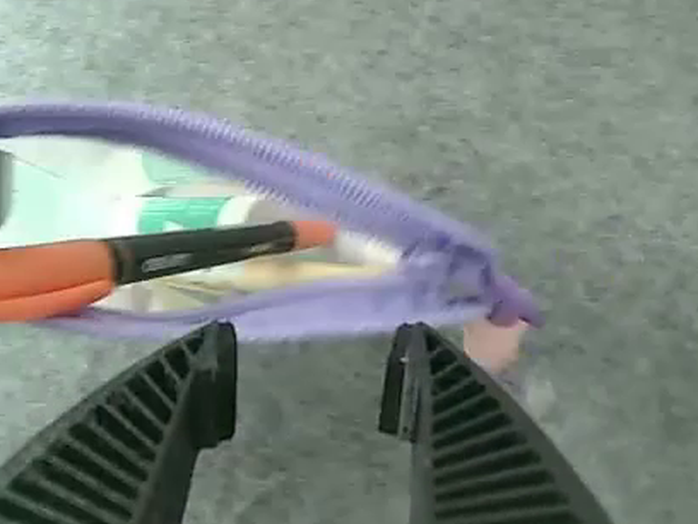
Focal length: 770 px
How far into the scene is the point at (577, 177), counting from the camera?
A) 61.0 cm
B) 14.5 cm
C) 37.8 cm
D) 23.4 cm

C

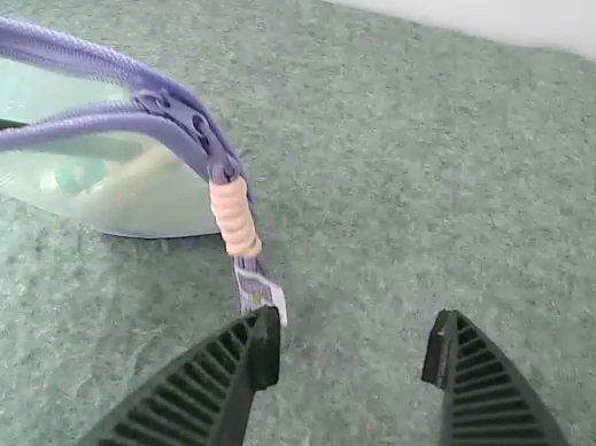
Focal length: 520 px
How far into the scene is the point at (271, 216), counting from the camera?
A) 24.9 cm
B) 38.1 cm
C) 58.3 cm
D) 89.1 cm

B

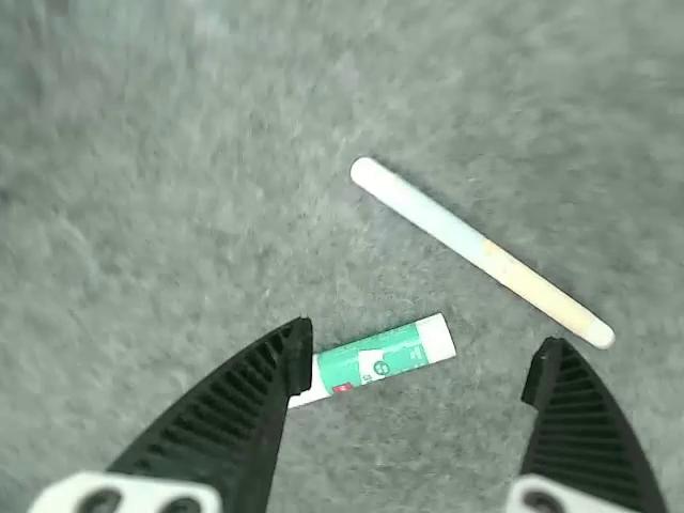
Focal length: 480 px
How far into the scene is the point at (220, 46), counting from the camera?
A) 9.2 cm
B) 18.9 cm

B

